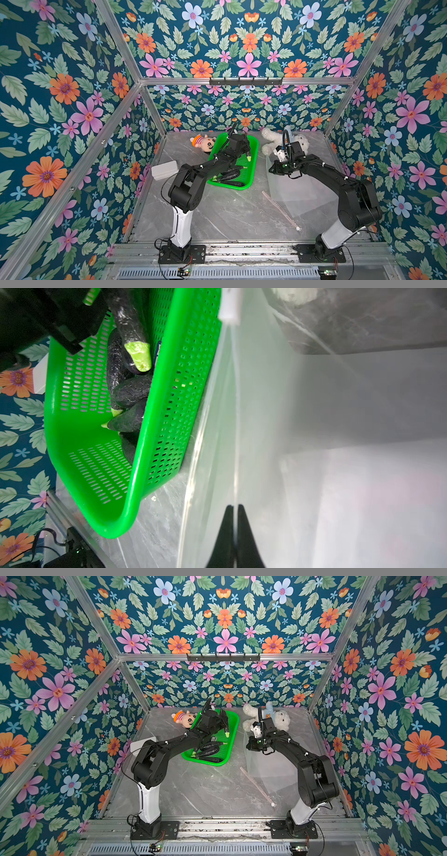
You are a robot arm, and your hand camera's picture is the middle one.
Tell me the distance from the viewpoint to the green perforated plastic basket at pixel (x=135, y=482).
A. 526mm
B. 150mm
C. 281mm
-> B
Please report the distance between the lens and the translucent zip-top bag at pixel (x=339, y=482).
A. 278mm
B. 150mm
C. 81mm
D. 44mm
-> B
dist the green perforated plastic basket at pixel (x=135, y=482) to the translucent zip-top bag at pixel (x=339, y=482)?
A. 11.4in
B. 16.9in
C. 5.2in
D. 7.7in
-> D
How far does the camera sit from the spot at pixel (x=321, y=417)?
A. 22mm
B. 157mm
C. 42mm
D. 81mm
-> B
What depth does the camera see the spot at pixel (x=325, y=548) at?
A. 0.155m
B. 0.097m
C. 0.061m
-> A
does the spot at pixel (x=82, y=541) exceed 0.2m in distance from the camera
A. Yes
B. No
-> A
